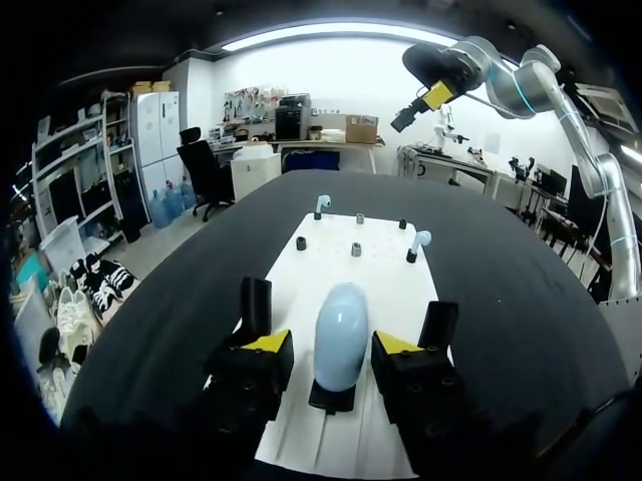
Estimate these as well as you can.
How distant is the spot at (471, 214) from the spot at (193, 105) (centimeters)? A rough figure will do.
384 cm.
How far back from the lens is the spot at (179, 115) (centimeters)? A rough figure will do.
211 cm.
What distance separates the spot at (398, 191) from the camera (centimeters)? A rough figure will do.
47 cm.
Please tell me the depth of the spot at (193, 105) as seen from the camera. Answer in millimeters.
2165 mm.
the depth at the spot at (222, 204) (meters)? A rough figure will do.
2.45 m.
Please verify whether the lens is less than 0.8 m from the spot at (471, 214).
Yes.
